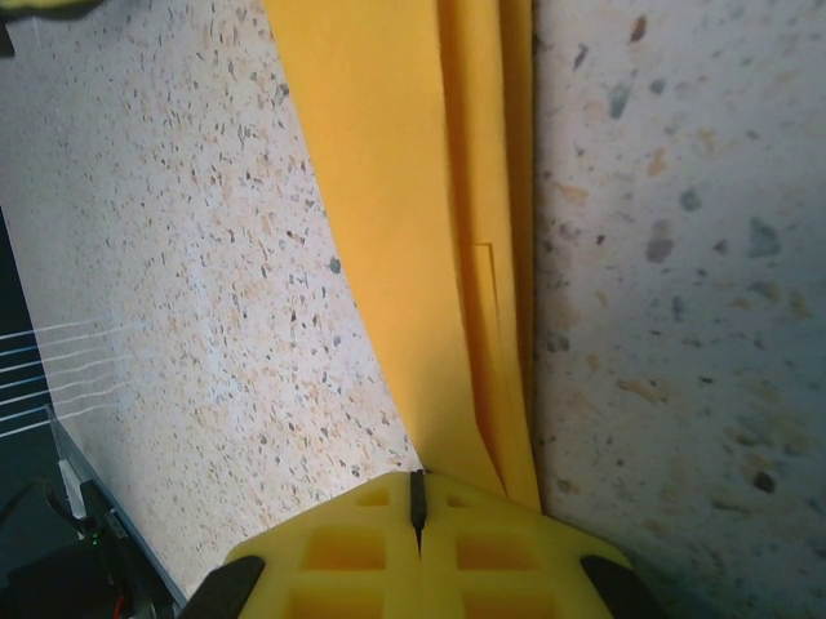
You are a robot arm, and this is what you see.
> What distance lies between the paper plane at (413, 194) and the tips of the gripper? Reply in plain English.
About 5.5 centimeters.
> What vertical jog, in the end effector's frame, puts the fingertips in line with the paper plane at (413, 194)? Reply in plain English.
Move the gripper 5.5 centimeters up.
